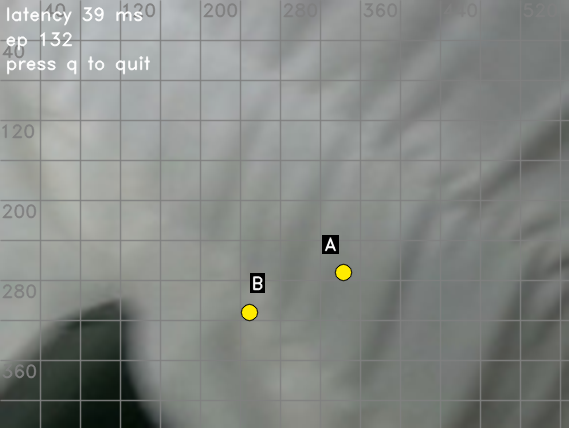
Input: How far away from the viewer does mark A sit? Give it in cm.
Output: Approximately 9.4cm
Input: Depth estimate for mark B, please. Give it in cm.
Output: Approximately 9.7cm
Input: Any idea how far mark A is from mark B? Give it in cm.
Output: Approximately 1.2cm
